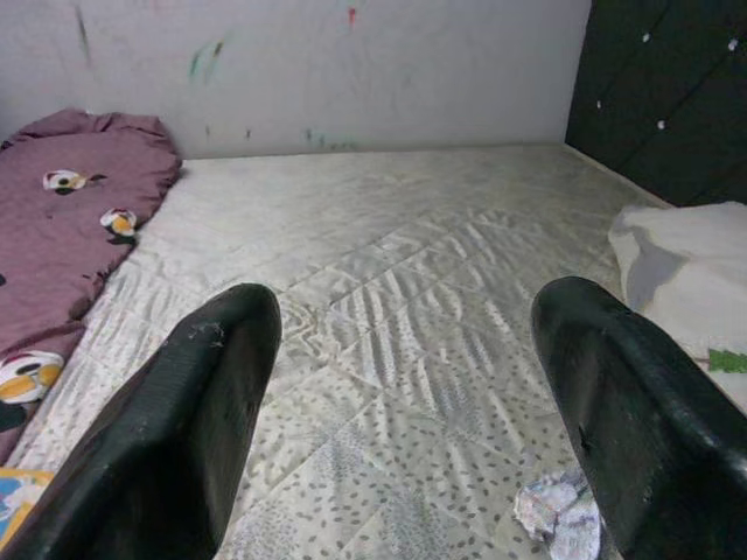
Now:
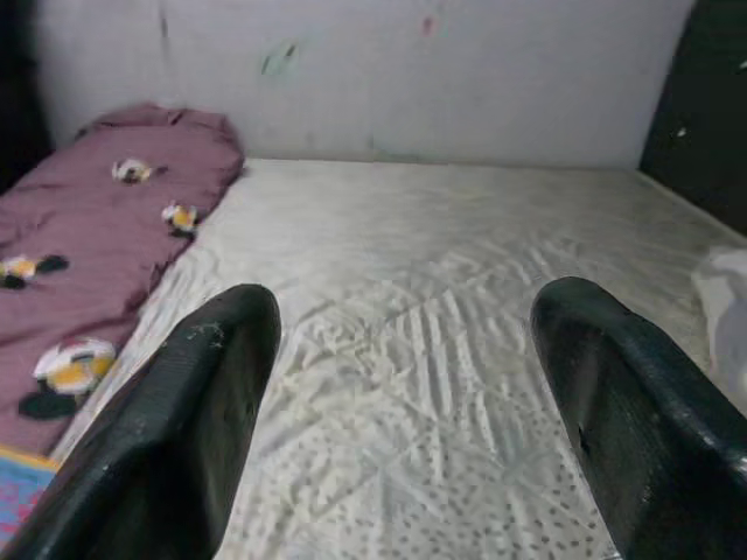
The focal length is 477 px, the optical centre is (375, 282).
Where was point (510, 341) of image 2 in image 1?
[448, 310]
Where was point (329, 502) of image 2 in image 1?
[284, 472]
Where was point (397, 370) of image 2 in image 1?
[342, 347]
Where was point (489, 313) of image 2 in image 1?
[428, 287]
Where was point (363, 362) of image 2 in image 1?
[310, 343]
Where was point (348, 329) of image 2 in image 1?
[295, 315]
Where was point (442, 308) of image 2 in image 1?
[384, 287]
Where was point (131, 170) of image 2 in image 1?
[63, 181]
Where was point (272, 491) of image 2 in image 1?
hidden
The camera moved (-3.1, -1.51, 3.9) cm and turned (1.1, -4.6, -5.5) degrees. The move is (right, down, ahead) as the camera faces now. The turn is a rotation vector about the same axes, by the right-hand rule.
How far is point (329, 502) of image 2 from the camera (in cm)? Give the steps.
Same point in image 1: (284, 472)
Lens distortion: small
Without the rotation = (284, 472) rotated by (-1.1, 4.6, 5.5) degrees = (305, 472)
Disparity in y = 472 - 502 = -30 px
Pixels from centre = 472 - 282 = 190 px
Depth = (focal length * move down - pixels from centre * move ahead) / disparity = (477 * (-1.51) - 190 * 3.9) / (-30) = (-720.27 - 741) / (-30) = -1461.27 / (-30) = 48.7 cm
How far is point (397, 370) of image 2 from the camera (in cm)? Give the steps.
Same point in image 1: (342, 347)
Lens distortion: small
Without the rotation = (342, 347) rotated by (-1.1, 4.6, 5.5) degrees = (374, 355)
Disparity in x = 374 - 397 = -23 px
Pixels from centre = 374 - 375 = -1 px
Depth = (focal length * move right - pixels from centre * move ahead) / disparity = (477 * (-3.1) - (-1) * 3.9) / (-23) = (-1478.7 - (-3.9)) / (-23) = -1474.8 / (-23) = 64.1 cm
